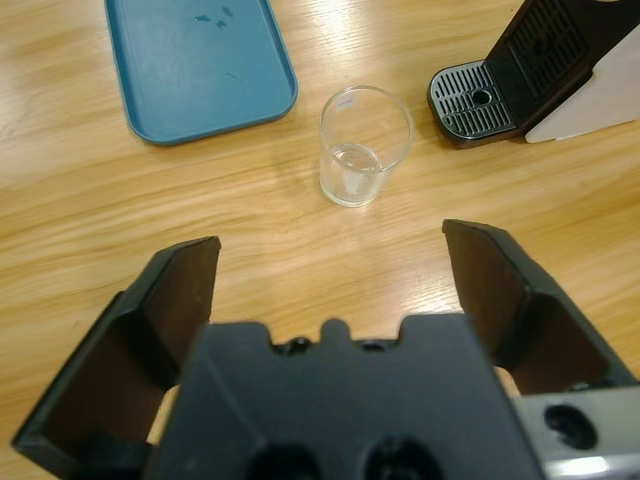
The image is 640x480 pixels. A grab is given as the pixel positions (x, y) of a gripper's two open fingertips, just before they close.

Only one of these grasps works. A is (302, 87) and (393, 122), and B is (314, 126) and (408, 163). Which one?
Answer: B

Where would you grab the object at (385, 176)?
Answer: [[311, 125], [411, 160]]

